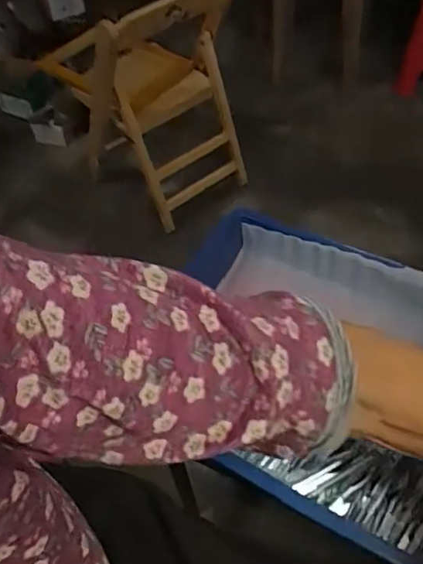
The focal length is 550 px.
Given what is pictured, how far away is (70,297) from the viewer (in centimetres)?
21.4

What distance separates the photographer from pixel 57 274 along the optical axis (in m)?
0.217

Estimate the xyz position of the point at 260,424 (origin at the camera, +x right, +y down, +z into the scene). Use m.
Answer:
(0.021, 0.062, 0.242)

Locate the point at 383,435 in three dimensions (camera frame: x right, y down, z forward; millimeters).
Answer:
(89, 80, 287)

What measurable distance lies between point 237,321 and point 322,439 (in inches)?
3.00

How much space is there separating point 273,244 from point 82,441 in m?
0.478

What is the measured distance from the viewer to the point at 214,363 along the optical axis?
237mm

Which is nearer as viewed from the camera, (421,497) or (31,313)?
(31,313)

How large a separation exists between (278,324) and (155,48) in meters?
1.663

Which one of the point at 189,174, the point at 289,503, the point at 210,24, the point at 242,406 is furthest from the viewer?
the point at 189,174

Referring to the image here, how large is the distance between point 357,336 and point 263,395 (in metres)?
0.070

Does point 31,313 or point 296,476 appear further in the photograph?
point 296,476

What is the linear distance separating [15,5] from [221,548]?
2595 mm

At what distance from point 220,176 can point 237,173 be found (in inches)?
2.32

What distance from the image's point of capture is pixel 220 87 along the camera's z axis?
1.546m

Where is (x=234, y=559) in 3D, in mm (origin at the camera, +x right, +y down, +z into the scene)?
(20, 236, 473)

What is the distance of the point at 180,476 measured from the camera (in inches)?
19.13

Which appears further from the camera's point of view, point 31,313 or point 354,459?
point 354,459

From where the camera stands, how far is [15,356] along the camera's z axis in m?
0.201

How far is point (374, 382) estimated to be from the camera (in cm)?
27.1

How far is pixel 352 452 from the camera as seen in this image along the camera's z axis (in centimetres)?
50.6

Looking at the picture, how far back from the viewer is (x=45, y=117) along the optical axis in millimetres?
2105

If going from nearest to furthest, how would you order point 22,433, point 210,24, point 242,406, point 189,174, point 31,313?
1. point 31,313
2. point 22,433
3. point 242,406
4. point 210,24
5. point 189,174
